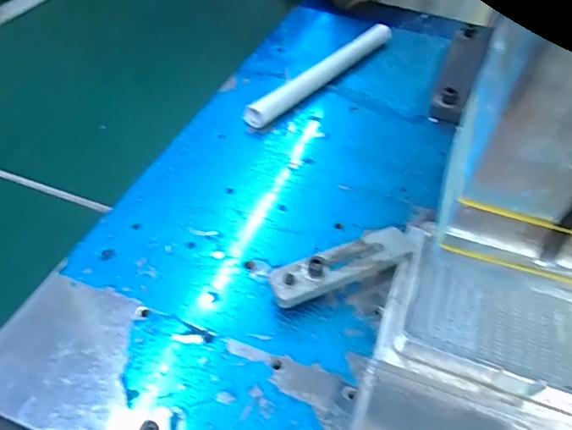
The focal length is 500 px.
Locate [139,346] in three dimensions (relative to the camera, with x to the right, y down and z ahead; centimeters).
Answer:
(-11.6, 10.4, 39.2)

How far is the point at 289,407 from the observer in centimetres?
36.5

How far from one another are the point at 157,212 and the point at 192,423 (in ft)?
0.690

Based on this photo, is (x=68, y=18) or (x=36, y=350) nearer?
(x=36, y=350)

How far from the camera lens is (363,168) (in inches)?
21.51

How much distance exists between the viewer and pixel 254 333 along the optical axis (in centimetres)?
40.2

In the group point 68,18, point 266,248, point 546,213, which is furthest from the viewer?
point 68,18

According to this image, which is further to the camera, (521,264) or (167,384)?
(167,384)

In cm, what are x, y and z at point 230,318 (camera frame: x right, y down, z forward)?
(-4.6, 8.6, 41.2)

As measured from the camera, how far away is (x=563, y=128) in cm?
21.9

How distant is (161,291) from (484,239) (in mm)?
272

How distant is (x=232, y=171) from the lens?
539 millimetres

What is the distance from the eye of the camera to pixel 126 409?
0.361 m

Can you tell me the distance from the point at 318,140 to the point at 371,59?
19.9 centimetres

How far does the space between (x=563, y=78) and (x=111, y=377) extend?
1.143ft

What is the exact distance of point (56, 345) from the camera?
38.6 cm

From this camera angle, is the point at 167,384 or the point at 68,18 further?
the point at 68,18

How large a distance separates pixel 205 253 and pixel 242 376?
0.127 m

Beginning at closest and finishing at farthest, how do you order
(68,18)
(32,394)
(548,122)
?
(548,122) < (32,394) < (68,18)

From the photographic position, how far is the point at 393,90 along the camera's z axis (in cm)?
64.9

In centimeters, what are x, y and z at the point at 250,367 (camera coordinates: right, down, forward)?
(-2.7, 11.8, 38.3)

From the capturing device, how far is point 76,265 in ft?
1.454

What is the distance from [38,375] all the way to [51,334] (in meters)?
0.034
